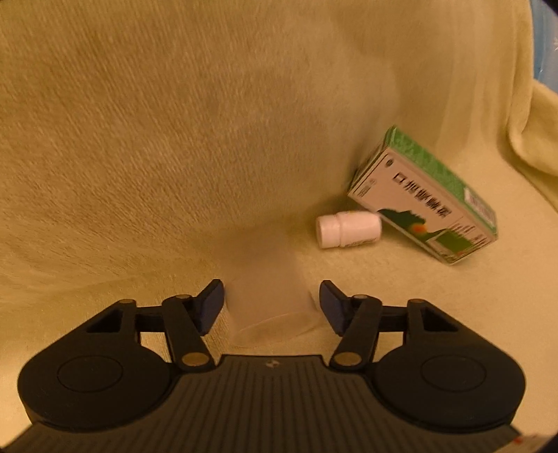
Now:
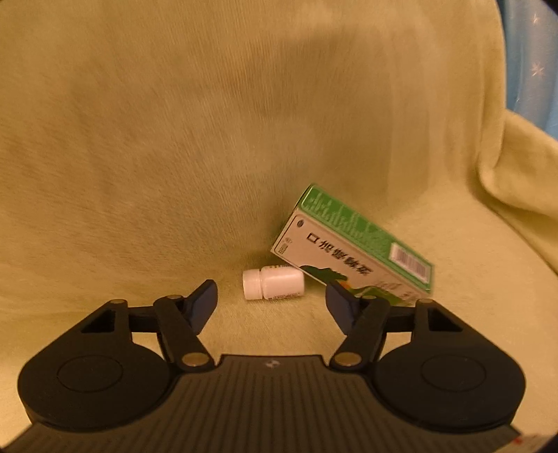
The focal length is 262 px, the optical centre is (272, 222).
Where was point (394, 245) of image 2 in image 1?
[466, 189]
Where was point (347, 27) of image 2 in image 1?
out of view
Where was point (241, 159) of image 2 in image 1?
[340, 91]
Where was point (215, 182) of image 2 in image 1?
[315, 113]
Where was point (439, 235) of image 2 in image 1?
[482, 190]
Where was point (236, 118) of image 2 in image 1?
[341, 49]
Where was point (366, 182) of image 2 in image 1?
[425, 132]
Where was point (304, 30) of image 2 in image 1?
out of view
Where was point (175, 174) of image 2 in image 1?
[280, 99]
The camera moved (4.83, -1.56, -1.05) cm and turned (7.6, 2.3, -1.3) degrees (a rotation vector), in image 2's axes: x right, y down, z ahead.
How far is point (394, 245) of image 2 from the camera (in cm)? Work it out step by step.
Match in image 1: (466, 189)
Lens distortion: too large to triangulate
Estimated depth ≈ 16.6 cm
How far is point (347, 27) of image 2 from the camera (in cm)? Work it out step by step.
Match in image 1: out of view, so can't triangulate
Estimated depth ≈ 11.8 cm
